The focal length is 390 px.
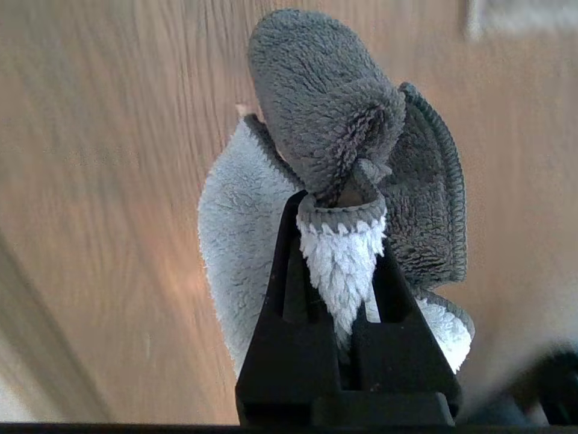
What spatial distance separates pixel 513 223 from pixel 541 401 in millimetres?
249

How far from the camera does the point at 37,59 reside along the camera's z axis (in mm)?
277

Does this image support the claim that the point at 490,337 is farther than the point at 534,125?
Yes

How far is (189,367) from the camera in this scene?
47.6 centimetres

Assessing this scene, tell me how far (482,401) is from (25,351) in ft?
1.794

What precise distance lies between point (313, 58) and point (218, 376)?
45.8 cm

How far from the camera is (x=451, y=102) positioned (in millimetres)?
314

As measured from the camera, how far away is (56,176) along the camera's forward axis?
1.070 feet

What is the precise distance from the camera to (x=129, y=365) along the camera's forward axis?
1.524ft

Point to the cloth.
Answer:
[324, 90]

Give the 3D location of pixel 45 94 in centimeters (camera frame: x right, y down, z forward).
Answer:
(-17.9, -8.9, 29.0)

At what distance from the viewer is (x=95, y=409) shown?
49.0 cm

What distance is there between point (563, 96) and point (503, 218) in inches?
4.69

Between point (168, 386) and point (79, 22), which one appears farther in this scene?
point (168, 386)

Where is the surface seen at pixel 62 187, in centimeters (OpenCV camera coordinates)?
(-19.1, -2.4, 33.2)

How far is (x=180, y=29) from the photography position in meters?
0.272

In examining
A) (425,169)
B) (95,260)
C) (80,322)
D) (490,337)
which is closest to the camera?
(425,169)

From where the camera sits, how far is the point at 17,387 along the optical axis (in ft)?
1.213
